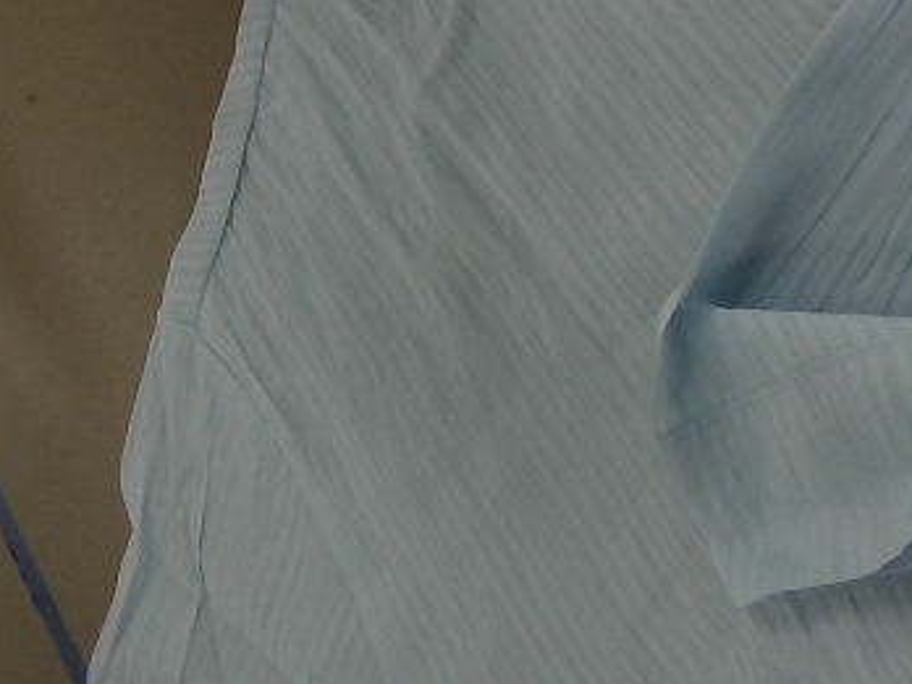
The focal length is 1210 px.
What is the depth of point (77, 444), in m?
0.442
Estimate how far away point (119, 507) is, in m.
0.430
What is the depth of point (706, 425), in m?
0.299
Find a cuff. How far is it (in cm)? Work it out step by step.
Position in the image: (842, 446)
Opposite edges: (881, 571), (897, 317)
Span in pixels = sqrt((897 - 881)^2 + (571 - 317)^2) = 255 px
True span: about 5.6 cm
Distance = focal length * true span / span in pixels = 1210 * 5.6 / 255 = 26.6 cm
